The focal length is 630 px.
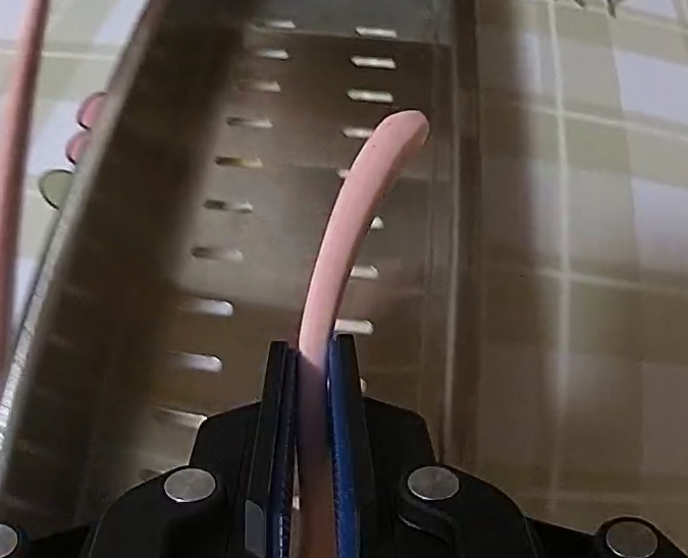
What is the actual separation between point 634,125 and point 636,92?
0.056ft

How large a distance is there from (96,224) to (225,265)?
0.041 m

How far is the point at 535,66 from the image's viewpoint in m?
0.208

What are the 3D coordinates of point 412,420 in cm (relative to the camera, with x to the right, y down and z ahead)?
(1.1, 2.3, 9.9)

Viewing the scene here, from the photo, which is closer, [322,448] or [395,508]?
[395,508]

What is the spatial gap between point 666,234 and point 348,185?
110mm

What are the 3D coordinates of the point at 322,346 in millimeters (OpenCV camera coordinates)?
(-4, 13, 119)

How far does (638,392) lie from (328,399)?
0.316 ft

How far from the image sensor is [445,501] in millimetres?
80

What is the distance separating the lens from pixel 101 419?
152 millimetres

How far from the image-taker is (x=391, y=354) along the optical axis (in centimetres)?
16.3

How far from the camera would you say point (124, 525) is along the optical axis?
0.234ft

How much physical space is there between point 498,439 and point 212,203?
0.105 meters

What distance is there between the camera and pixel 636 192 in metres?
0.185

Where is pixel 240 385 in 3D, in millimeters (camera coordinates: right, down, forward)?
(-26, 27, 159)

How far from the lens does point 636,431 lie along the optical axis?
0.499 ft

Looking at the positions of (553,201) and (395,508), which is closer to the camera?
(395,508)

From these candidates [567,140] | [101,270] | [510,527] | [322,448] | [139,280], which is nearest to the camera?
[510,527]

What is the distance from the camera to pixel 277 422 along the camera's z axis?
0.306ft

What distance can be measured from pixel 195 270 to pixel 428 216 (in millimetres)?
68

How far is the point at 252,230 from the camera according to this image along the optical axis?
0.585 ft

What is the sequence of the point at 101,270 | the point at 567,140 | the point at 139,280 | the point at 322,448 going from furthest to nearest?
the point at 567,140 > the point at 139,280 > the point at 101,270 > the point at 322,448
